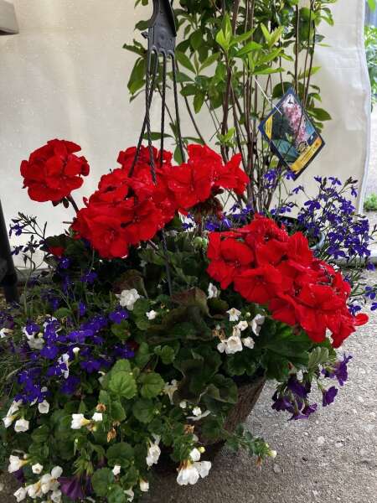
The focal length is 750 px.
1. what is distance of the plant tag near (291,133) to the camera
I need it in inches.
46.7
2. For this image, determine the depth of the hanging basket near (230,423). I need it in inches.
38.6
